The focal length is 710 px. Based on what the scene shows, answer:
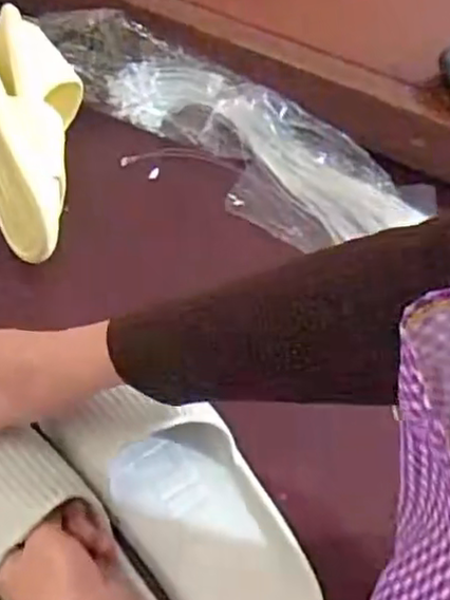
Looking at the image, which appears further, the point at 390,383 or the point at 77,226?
the point at 77,226

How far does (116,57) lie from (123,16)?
0.041 m

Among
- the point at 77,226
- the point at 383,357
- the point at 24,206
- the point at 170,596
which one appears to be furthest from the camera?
the point at 77,226

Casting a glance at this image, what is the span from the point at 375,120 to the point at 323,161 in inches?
2.40

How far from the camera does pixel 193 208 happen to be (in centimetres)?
69.1

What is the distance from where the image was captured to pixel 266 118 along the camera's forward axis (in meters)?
0.687

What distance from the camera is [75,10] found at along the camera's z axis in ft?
2.392

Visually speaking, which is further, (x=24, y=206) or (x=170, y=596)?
(x=24, y=206)

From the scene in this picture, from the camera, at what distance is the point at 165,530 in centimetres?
48.2

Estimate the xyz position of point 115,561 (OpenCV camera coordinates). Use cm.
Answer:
(-6.9, 16.3, 44.5)

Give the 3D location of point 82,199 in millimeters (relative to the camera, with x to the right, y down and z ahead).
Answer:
(-139, -98, 677)

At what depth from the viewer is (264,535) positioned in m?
0.501

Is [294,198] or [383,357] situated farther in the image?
[294,198]

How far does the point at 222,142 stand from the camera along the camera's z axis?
2.265 ft

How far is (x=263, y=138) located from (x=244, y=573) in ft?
1.300

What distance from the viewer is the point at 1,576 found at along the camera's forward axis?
41.3cm

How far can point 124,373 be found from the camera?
16.61 inches

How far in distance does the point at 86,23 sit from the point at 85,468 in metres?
0.479

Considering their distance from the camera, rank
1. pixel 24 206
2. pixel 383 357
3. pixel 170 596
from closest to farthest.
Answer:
pixel 383 357 < pixel 170 596 < pixel 24 206

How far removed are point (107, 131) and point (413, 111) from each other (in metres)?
0.290

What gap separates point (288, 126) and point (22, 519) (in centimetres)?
44.1

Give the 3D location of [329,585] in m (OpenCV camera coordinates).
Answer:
(0.067, 0.190, 0.495)

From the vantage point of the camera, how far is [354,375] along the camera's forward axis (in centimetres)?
41.6
